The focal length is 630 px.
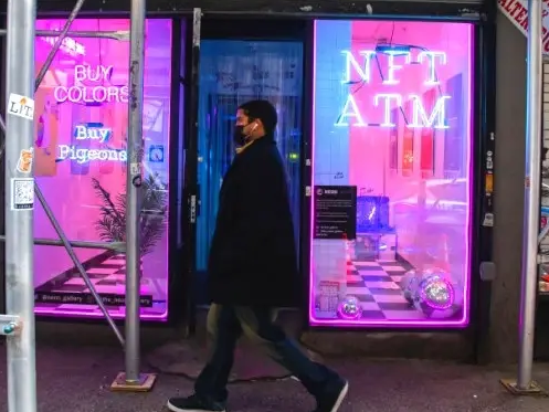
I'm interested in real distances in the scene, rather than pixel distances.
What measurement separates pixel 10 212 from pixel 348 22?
3.75 meters

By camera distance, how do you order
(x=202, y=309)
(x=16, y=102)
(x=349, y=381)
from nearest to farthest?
1. (x=16, y=102)
2. (x=349, y=381)
3. (x=202, y=309)

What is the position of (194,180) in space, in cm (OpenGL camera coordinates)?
(-68, 22, -543)

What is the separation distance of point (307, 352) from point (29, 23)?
12.2 ft

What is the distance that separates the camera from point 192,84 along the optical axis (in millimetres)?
5205

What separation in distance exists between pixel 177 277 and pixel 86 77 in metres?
1.94

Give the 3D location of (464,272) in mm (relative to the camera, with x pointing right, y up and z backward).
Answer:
(1630, -565, -5439)

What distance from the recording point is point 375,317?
553 cm

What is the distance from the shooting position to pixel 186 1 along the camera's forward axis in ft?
17.3

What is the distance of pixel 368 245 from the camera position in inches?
224

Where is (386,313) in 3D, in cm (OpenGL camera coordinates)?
(97, -93, -556)

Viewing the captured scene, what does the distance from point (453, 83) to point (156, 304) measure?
10.7 ft

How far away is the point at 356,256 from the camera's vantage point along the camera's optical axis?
567cm

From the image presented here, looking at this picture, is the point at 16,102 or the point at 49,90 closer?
the point at 16,102

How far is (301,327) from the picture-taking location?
547 cm

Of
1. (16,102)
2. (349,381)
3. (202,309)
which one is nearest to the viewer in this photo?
(16,102)

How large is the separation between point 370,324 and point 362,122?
175 centimetres

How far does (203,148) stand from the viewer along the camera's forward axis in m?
6.47

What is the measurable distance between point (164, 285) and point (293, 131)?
2.00m

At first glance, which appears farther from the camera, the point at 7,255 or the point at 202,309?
the point at 202,309

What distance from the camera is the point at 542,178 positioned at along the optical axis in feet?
17.4

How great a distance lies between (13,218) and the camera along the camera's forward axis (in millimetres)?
2386
